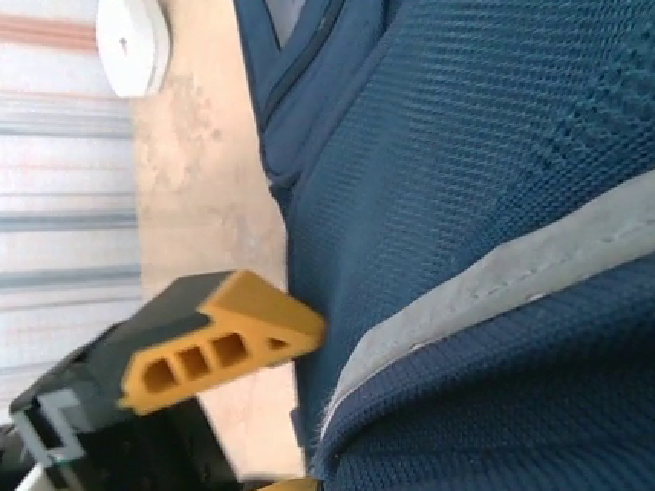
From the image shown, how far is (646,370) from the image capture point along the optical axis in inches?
2.41

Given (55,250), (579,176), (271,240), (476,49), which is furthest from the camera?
(55,250)

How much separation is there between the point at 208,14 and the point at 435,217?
435mm

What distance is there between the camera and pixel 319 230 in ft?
0.62

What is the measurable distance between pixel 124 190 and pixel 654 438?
2.607 feet

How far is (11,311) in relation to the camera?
728 millimetres

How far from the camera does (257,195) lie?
1.448 ft

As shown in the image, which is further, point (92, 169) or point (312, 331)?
point (92, 169)

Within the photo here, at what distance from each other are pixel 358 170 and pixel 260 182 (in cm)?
27.9

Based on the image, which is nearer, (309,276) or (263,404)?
(309,276)

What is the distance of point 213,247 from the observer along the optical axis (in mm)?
525

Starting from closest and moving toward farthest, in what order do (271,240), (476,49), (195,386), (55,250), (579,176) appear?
(579,176) < (476,49) < (195,386) < (271,240) < (55,250)

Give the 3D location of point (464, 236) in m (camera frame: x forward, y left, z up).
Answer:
(0.116, -0.026, 0.002)

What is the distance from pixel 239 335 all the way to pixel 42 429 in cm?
7.3

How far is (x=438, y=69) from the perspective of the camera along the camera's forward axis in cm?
12.8

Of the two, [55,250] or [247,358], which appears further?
[55,250]

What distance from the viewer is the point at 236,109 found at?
46.5 centimetres

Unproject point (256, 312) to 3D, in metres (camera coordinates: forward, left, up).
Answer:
(0.187, 0.022, -0.021)

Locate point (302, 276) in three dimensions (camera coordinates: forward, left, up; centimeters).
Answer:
(20.8, 0.9, -1.1)

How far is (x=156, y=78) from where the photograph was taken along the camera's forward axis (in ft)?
1.99

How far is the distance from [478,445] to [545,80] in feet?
0.20

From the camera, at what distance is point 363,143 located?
16.1 centimetres

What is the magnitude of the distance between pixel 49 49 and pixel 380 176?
71.1 centimetres
